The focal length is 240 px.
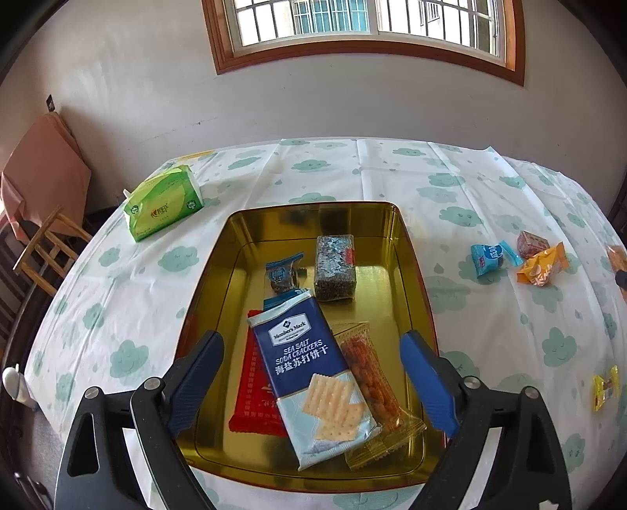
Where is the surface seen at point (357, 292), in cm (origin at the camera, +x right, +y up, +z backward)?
(4.2, -2.4, -22.4)

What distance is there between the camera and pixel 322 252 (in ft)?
0.729

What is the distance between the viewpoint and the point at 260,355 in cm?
17.7

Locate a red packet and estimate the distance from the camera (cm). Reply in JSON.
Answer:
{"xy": [254, 388], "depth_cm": 16.0}

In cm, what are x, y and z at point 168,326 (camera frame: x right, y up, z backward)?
(-15.2, -6.3, -21.9)

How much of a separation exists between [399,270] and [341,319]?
7.8 centimetres

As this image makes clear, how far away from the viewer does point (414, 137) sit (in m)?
0.992

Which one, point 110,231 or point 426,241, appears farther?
point 110,231

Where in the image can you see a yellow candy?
(606, 386)

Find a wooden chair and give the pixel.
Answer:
(48, 252)

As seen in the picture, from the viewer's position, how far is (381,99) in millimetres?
885

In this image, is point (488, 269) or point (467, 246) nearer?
point (488, 269)

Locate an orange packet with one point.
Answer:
[542, 266]

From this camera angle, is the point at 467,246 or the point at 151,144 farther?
the point at 151,144

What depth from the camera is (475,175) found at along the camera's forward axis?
0.349 meters

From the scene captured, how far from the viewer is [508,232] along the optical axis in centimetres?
25.1

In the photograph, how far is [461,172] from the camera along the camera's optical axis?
354mm

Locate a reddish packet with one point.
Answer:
[531,243]

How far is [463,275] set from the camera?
0.721 feet

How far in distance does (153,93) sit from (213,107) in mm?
456

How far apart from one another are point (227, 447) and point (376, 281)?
199 millimetres

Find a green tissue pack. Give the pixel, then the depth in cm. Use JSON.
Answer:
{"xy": [165, 201], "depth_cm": 31.6}

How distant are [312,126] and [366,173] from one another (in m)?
0.867
